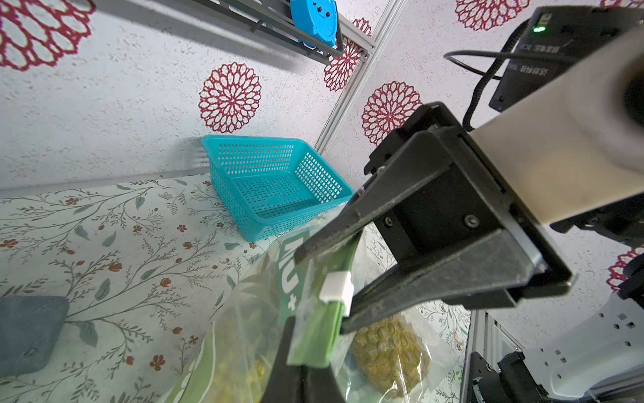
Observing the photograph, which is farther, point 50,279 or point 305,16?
point 305,16

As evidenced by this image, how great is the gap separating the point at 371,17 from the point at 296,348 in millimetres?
800

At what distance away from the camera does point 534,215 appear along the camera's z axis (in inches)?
3.65

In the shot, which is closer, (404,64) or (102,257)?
(102,257)

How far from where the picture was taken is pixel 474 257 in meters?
0.09

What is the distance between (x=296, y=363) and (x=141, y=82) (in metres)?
0.50

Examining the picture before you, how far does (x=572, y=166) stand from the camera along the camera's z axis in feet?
0.26

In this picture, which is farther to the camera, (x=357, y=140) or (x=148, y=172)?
(x=357, y=140)

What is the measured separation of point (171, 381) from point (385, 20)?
3.003 feet

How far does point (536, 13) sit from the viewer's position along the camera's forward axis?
12.6 centimetres

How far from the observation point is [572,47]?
11.6 cm

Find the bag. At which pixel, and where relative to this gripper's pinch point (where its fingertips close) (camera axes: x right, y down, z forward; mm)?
(313,333), offset (2, -7, -18)

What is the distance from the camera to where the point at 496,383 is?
0.43 meters

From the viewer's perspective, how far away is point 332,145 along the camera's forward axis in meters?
0.95

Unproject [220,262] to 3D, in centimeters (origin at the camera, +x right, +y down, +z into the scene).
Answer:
(-15.9, 10.9, 41.7)

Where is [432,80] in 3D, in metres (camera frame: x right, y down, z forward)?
(0.389, -0.343, 0.690)

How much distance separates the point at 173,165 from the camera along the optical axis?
1.778 feet

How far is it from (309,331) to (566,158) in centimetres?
10.8
